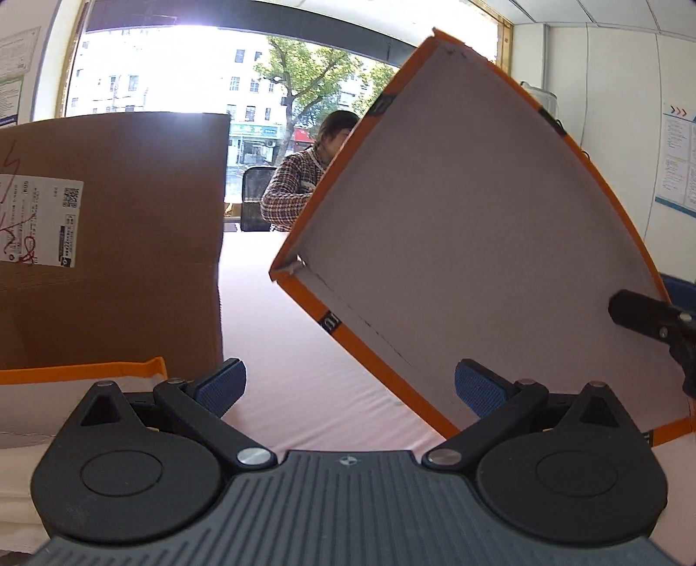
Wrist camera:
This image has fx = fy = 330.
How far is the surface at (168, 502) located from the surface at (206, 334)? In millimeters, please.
311 mm
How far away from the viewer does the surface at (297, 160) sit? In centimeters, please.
121.5 cm
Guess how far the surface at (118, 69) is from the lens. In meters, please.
2.177 m
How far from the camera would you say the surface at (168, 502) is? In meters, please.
0.041 m
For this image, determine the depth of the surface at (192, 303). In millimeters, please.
303 mm
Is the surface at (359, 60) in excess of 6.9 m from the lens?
no
